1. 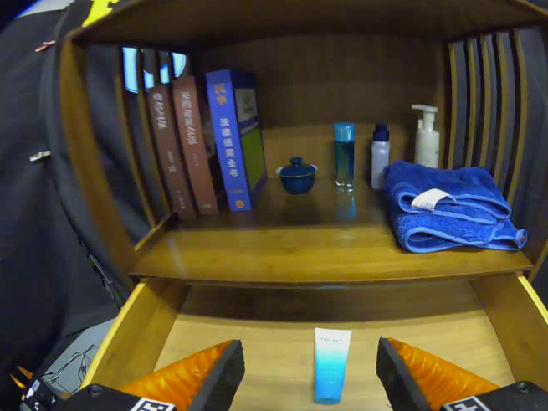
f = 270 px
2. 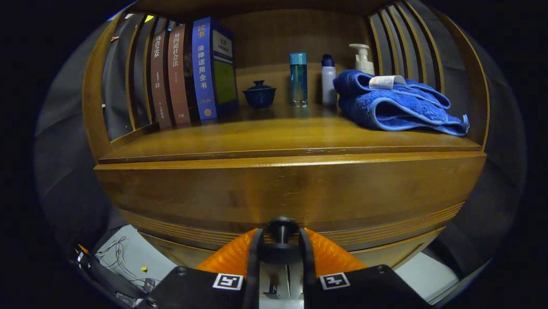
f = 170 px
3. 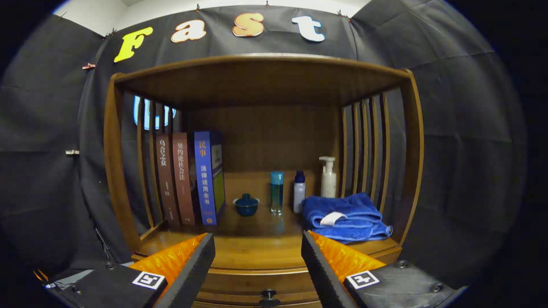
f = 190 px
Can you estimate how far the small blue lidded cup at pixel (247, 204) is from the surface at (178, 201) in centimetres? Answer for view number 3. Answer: 18.8 cm
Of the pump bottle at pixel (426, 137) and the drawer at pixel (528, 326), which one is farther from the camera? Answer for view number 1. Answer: The pump bottle
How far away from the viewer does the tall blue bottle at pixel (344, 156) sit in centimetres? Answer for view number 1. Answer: 47.7 cm
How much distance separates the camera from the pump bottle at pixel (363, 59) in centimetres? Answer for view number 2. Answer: 30.0 cm
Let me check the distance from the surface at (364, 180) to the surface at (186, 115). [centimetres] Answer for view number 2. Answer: 33.6 cm
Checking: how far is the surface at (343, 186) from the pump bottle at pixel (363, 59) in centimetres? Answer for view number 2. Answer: 37.6 cm
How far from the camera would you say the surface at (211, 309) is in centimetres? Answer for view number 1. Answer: 39.7 cm
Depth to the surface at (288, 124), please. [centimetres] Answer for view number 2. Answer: 19.1 cm
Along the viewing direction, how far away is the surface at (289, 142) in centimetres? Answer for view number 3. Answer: 62.7 cm
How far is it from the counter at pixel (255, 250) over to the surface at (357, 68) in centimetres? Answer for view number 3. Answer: 45.0 cm
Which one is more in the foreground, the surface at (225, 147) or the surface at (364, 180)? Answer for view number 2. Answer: The surface at (364, 180)
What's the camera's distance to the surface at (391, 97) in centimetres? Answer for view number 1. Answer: 49.5 cm
